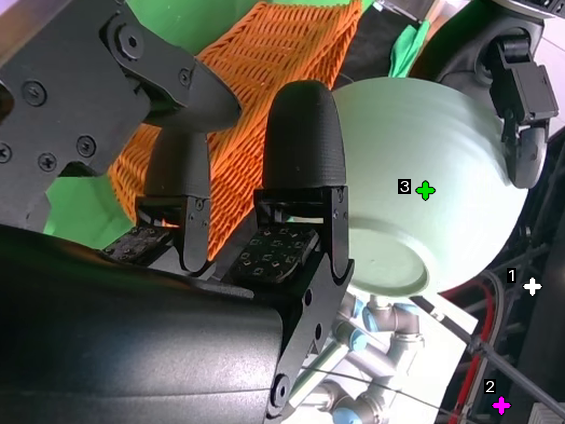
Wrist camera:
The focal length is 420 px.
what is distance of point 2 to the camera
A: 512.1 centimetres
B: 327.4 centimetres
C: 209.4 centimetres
B
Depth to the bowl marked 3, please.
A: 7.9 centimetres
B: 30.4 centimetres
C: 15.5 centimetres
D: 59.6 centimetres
B
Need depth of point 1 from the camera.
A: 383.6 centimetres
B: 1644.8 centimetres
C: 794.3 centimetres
A
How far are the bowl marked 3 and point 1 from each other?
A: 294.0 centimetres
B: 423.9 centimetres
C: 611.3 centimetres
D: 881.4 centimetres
B
